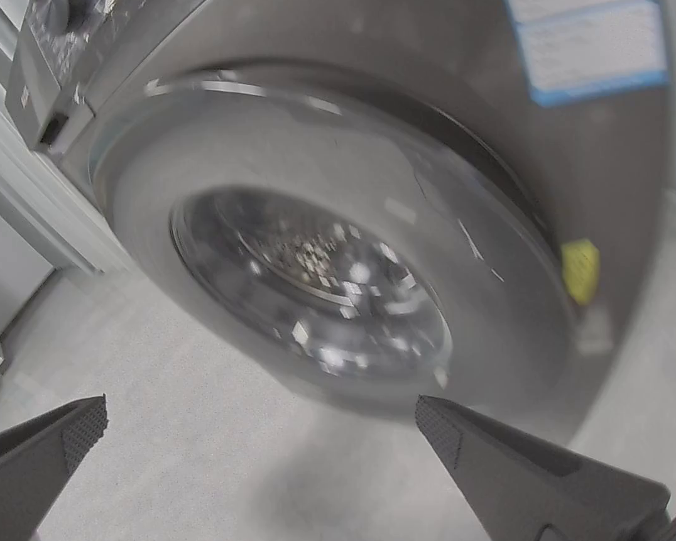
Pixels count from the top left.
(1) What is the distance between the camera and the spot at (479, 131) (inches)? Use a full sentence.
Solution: The spot at (479, 131) has a depth from the camera of 6.3 inches.
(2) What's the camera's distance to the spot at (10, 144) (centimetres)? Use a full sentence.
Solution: The camera sees the spot at (10, 144) at a depth of 94.7 centimetres.
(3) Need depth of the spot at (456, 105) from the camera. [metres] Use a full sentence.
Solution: The estimated depth of the spot at (456, 105) from the camera is 0.152 metres.
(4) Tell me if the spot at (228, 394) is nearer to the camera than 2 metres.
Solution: yes
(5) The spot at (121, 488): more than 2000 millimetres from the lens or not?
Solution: no
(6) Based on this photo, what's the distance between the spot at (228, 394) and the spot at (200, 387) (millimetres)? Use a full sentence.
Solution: The Euclidean distance from the spot at (228, 394) to the spot at (200, 387) measures 135 millimetres.
